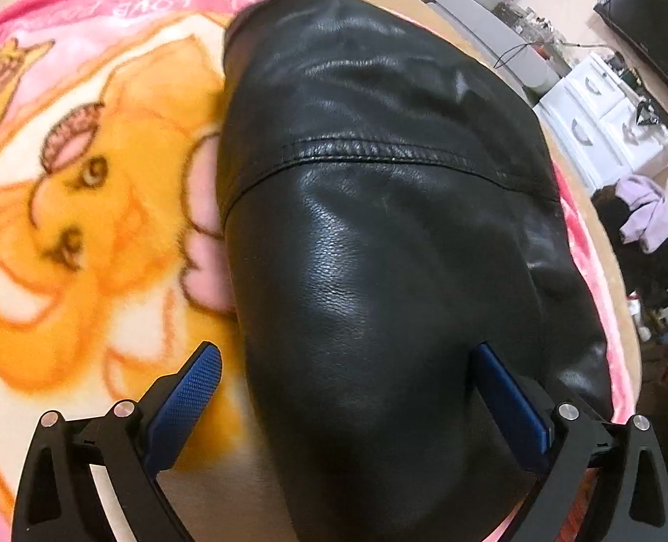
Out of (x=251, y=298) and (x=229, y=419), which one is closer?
(x=251, y=298)

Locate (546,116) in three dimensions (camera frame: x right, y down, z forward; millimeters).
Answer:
(979, -710, 1035)

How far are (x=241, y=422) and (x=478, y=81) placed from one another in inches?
8.51

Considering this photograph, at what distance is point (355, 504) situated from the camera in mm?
78

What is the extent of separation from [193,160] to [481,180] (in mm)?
170

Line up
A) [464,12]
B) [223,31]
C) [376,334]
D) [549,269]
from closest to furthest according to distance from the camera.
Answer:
1. [376,334]
2. [549,269]
3. [223,31]
4. [464,12]

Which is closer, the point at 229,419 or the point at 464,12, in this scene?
the point at 229,419

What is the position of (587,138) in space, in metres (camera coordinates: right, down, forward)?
(1.069, -0.556, 0.872)

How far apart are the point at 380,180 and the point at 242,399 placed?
0.375 feet

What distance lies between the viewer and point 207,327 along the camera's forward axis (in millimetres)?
141

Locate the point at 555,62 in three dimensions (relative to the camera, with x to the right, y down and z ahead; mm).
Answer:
(1096, -1034, 955)

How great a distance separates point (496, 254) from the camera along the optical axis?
0.386 ft

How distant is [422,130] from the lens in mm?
115

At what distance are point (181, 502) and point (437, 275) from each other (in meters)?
0.151

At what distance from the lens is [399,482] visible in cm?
8.1

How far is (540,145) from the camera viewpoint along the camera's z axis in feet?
0.493

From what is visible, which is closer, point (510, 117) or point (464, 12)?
point (510, 117)

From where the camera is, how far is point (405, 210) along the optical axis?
10.6cm

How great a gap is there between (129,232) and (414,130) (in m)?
0.153

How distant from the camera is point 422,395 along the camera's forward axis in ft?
0.302

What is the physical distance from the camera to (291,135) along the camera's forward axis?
10.0 centimetres

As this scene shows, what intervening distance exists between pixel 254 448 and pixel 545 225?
0.632 ft

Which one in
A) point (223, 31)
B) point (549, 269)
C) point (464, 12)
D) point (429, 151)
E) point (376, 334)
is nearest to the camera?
point (376, 334)
